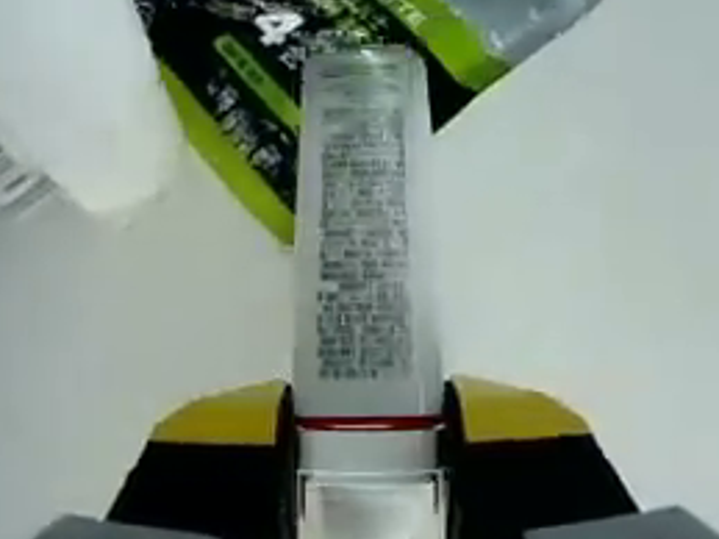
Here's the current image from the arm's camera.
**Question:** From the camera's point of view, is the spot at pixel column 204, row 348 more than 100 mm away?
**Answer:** Yes

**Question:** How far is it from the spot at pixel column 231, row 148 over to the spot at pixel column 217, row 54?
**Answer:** 34 mm

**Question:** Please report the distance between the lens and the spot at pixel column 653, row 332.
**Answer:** 163 mm

